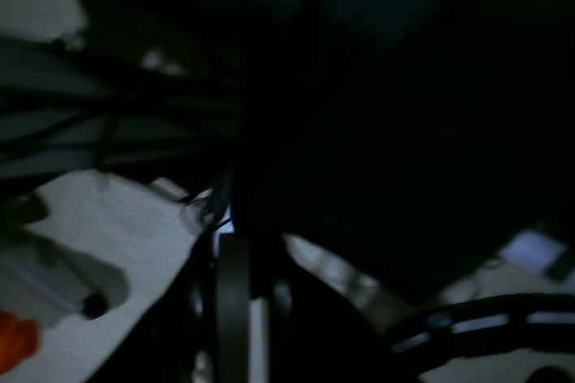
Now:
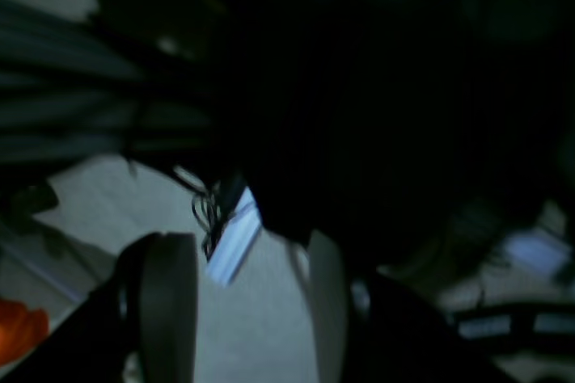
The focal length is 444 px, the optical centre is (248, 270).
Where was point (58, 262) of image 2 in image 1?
[52, 271]
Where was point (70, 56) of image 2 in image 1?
[34, 77]
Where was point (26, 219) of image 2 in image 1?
[18, 230]
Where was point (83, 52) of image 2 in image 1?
[48, 73]
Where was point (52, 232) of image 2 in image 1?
[45, 241]
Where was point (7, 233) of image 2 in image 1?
[0, 244]
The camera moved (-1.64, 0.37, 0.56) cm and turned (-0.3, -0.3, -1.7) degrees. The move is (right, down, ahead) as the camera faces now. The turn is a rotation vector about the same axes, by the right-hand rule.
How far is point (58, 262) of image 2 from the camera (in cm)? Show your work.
Same point in image 1: (52, 271)
Lens distortion: small
Corrected for the turn = (52, 271) rotated by (0.3, 0.3, 1.7) degrees = (55, 263)
Parallax in x = 55 - 58 = -3 px, too small to triangulate
Depth: about 138.7 cm
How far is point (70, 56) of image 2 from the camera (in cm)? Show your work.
Same point in image 1: (34, 77)
Lens distortion: small
Corrected for the turn = (34, 77) rotated by (0.3, 0.3, 1.7) degrees = (42, 68)
Parallax in x = 42 - 70 = -28 px
Pixels from centre = 42 - 248 = -206 px
Depth = (focal length * move right - pixels from centre * move ahead) / parallax = (444 * (-1.64) - (-206) * 0.56) / (-28) = (-728.16 - (-115.36)) / (-28) = -612.8 / (-28) = 21.9 cm
